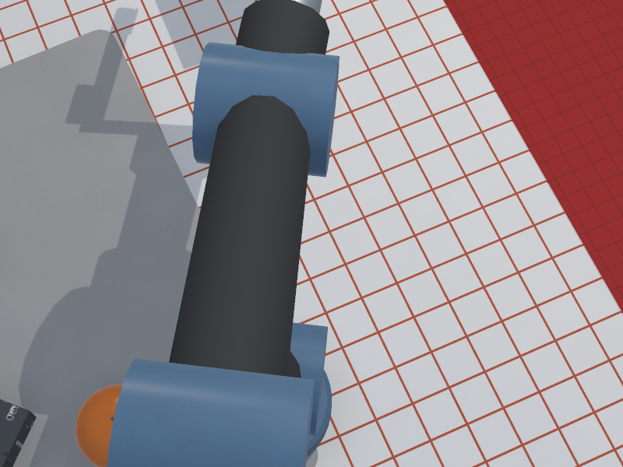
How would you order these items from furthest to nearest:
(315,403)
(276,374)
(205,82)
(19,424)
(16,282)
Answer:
1. (16,282)
2. (19,424)
3. (315,403)
4. (205,82)
5. (276,374)

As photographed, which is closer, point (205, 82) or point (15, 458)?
point (205, 82)

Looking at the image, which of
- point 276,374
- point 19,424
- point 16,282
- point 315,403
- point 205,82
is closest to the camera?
point 276,374

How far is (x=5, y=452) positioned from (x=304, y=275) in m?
0.291

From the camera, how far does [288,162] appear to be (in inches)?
26.35

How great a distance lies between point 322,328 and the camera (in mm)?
811

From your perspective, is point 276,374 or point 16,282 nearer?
point 276,374

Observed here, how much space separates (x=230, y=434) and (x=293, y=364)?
25.2 cm

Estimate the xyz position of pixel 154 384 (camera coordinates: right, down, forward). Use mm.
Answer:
(-74, 71, 518)

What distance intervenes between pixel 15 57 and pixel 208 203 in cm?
48.7

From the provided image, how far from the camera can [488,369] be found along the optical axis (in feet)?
3.083

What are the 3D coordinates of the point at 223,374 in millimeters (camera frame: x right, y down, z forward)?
(-42, 69, 531)

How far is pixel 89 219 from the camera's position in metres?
0.988

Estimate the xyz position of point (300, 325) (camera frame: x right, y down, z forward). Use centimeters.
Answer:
(-0.8, 6.8, 81.1)

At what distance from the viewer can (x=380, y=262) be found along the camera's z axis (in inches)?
38.41

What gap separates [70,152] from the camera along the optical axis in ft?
3.322

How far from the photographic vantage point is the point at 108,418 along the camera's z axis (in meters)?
0.855

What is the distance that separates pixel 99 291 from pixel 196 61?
0.246m

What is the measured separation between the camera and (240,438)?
50.3cm

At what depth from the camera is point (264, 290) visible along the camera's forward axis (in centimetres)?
58.5

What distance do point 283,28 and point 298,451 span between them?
1.106 ft

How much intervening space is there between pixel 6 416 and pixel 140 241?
19.2cm

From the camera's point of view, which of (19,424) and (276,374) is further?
(19,424)
